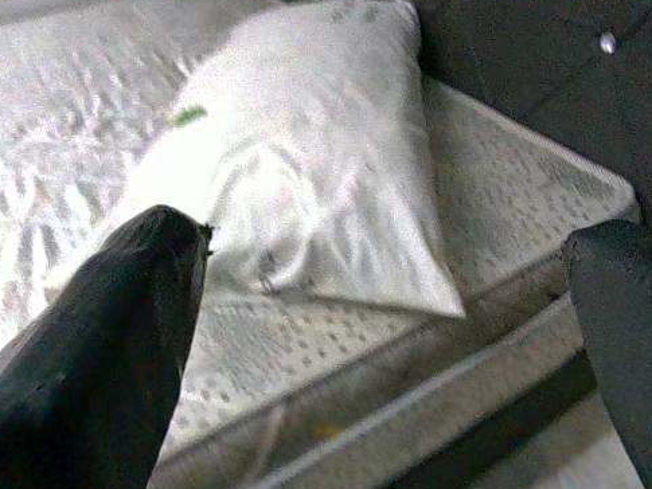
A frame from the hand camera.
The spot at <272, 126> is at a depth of 0.535 meters.
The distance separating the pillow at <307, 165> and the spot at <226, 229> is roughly 0.091 meters.
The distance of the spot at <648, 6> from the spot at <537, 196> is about 0.231 meters.
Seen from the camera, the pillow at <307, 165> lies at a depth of 0.500 meters.
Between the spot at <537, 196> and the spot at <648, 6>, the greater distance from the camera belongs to the spot at <537, 196>.
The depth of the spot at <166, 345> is 0.083 meters.
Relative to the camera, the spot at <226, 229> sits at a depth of 0.492 meters.
